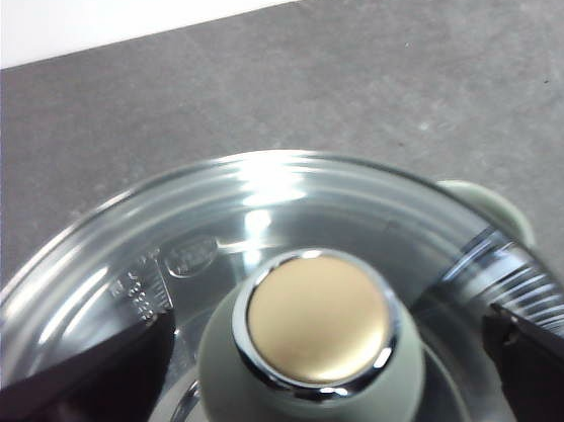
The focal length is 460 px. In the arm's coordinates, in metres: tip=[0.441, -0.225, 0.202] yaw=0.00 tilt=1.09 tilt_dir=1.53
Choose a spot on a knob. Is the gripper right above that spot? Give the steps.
Knob: pixel (314, 359)
Going straight down, the gripper lands at: (331, 321)
Error right in the picture ≈ -0.004 m
Error up in the picture ≈ -0.013 m
Picture right, in the arm's axes = (cos(yaw), sin(yaw)) = (cos(0.00), sin(0.00)) = (1.000, 0.000)
Picture up, in the arm's axes = (-sin(yaw), cos(yaw)) = (0.000, 1.000)
Move = error right * picture right + error up * picture up = -0.004 * (1.000, 0.000) + (-0.013) * (0.000, 1.000) = (-0.004, -0.013) m
Goal = tip + move = (0.441, -0.225) + (-0.004, -0.013) = (0.437, -0.238) m
Length of the move = sqrt((-0.004)^2 + (-0.013)^2) = 0.014 m
Lined up (within 0.02 m)? 0.014 < 0.02, so yes
